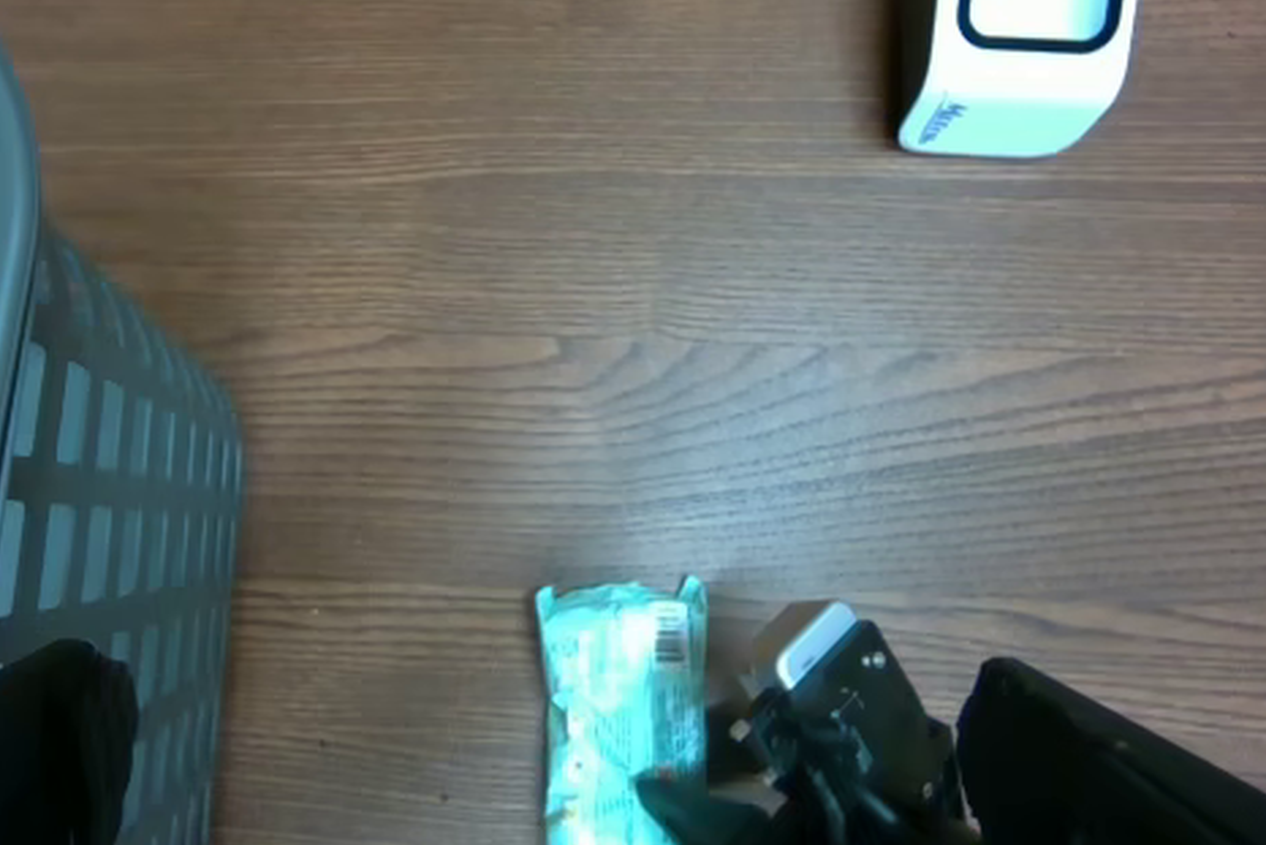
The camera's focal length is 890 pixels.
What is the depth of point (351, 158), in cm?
45.9
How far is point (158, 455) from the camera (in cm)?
28.5
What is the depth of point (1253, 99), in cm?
45.8
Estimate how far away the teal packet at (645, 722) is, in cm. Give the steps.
True size ≈ 6.8 cm
Edges: (550, 722), (704, 722)
Size in the image = 704 - 550 = 154 px
Distance = focal length · true size / size in the image = 890 · 6.8 / 154 = 39.3 cm
